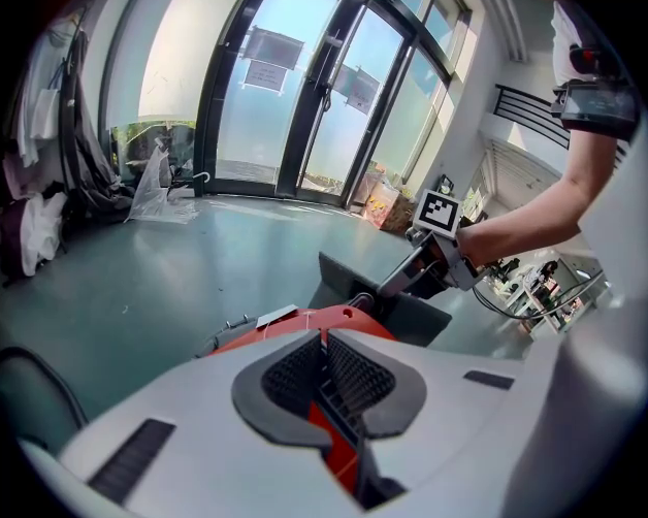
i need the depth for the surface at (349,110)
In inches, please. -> about 46 in
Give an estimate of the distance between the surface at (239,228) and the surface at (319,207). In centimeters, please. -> about 98 cm
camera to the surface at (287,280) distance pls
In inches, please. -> about 30 in
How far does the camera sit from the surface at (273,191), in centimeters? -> about 143 cm
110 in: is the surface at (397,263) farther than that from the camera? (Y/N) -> N
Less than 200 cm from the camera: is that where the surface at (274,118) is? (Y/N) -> Y
